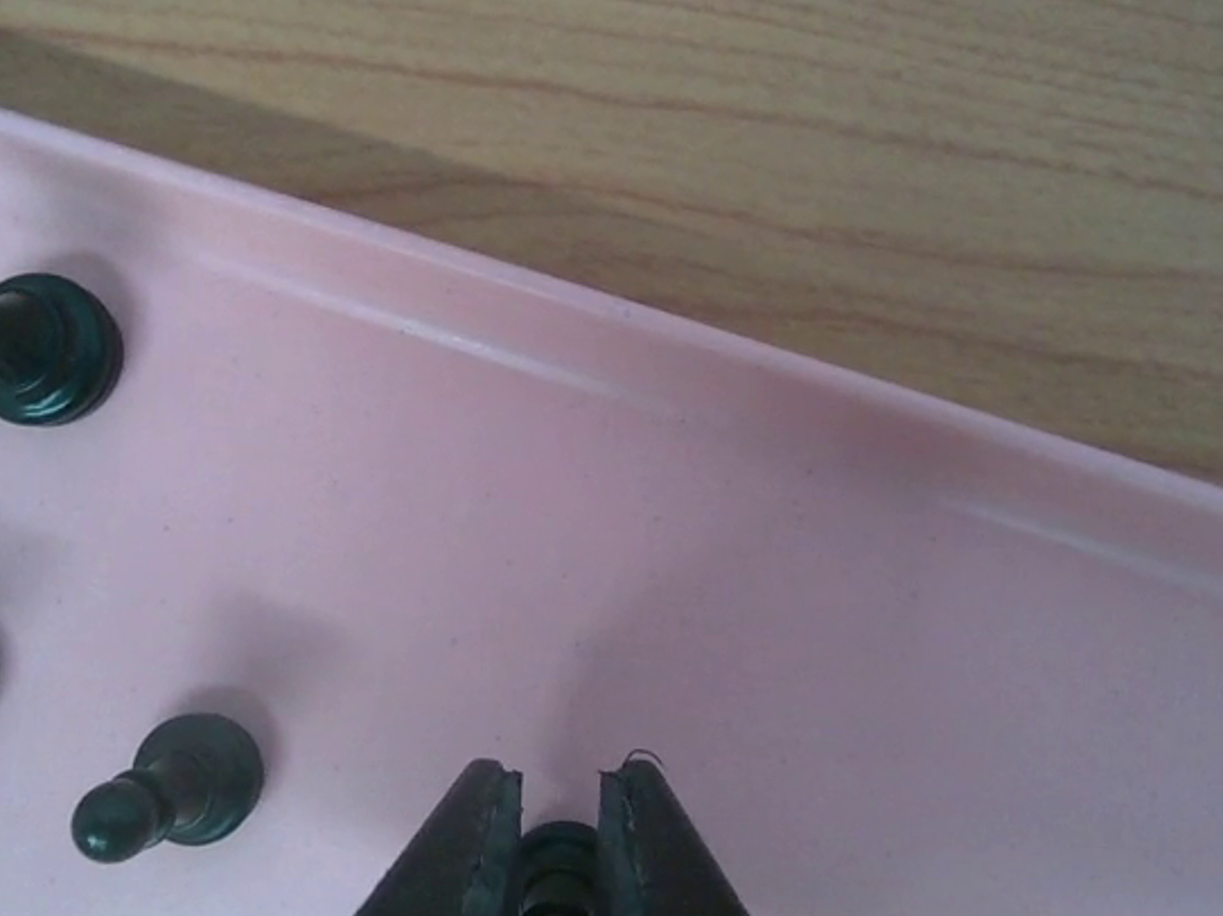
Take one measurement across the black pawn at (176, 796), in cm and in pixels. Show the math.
Physical span ≈ 2.2 cm
Opposite edges: (107, 862), (245, 732)
Apparent span = sqrt((245 - 107)^2 + (862 - 732)^2) = 190 px
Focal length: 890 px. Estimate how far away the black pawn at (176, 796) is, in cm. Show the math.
Depth = focal length * physical span / apparent span = 890 * 2.2 / 190 = 10.3 cm
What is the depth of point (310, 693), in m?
0.110
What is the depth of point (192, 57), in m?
0.120
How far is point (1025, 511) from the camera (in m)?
0.101
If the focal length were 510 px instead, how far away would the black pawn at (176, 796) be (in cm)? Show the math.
Depth = focal length * physical span / apparent span = 510 * 2.2 / 190 = 5.9 cm
